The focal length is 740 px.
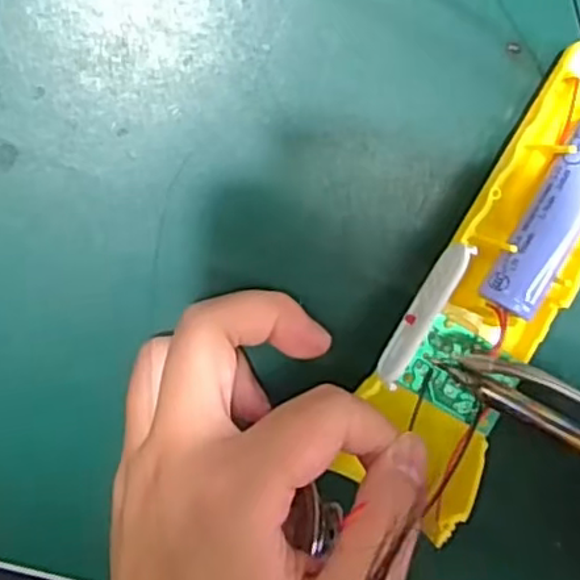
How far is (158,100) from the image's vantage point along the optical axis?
235 millimetres

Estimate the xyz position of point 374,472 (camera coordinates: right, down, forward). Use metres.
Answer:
(0.024, 0.051, 0.226)

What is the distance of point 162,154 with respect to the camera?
23.9 centimetres

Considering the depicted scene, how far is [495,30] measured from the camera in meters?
0.241

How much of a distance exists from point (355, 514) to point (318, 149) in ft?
0.370

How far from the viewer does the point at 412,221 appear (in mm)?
252

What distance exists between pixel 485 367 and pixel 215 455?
0.080 metres

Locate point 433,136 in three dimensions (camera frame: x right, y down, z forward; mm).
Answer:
(49, -53, 248)

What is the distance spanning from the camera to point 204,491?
0.658 ft

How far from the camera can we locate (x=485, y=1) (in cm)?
23.9

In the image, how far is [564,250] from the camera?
23.2 cm

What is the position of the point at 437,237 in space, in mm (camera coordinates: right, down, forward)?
(50, -19, 254)

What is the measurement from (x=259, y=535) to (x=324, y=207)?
4.10 inches

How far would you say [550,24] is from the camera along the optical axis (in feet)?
0.793

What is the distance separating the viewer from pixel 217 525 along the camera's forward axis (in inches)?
7.83
